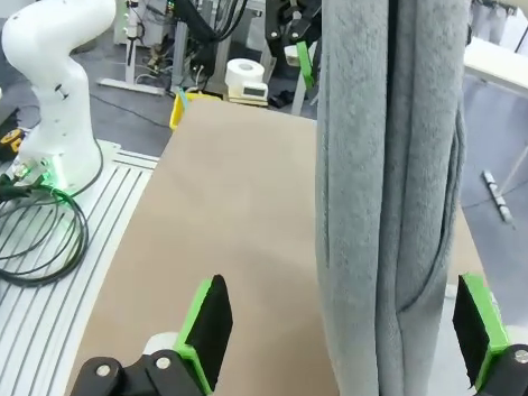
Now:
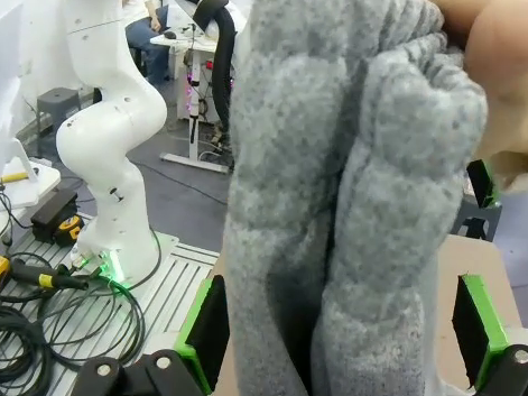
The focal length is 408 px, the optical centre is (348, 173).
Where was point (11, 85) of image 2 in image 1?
out of view
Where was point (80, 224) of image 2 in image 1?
[21, 136]
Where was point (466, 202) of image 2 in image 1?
hidden
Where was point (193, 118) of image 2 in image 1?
[131, 40]
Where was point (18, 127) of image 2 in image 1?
out of view
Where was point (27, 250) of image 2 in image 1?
out of view
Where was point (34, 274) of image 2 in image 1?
out of view
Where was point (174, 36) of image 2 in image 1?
out of view
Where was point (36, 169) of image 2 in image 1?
out of view
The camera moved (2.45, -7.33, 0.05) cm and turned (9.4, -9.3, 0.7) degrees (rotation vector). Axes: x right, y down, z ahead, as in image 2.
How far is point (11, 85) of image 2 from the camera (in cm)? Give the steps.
Same point in image 1: out of view, so can't triangulate
Estimated depth ≈ 84.3 cm
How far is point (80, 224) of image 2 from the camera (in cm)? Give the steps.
Same point in image 1: (21, 136)
Lens distortion: too large to triangulate
Estimated depth ≈ 83.9 cm
